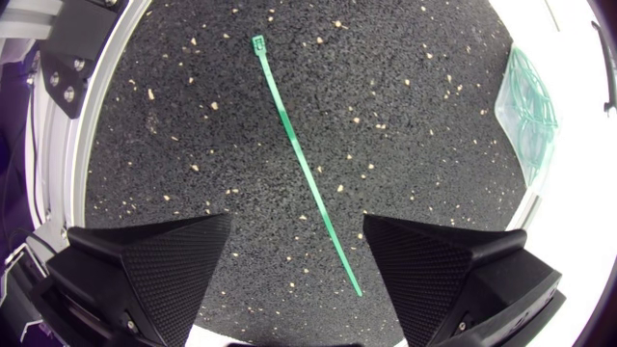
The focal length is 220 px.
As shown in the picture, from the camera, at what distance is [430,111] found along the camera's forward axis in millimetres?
174

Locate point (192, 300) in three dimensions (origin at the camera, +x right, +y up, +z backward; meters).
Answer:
(-0.041, -0.053, -0.065)

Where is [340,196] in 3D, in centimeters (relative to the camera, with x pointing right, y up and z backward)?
(3.6, -2.9, -18.8)

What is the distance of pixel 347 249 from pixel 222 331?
0.743 ft

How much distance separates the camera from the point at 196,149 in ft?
0.54

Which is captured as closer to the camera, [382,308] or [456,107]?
[456,107]

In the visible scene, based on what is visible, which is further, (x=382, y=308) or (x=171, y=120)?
(x=382, y=308)

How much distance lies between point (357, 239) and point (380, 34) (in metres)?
0.19

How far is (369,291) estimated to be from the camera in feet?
0.76

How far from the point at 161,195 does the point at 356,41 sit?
0.700 feet

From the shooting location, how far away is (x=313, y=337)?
256 millimetres

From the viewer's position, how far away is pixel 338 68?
15.7cm

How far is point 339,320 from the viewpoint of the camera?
246mm

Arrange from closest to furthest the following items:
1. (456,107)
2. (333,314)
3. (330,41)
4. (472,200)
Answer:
(330,41), (456,107), (472,200), (333,314)

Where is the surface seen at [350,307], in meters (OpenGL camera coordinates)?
(0.067, -0.193, -0.239)

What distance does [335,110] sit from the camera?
16.6 cm

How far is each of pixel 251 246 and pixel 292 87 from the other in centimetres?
14.6

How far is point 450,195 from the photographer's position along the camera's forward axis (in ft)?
0.67

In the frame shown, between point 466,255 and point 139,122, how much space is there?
0.719ft

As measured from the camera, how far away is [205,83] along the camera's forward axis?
150 millimetres

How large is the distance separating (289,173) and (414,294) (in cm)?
13.2

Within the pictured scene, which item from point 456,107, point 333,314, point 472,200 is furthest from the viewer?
point 333,314

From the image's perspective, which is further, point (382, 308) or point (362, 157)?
point (382, 308)
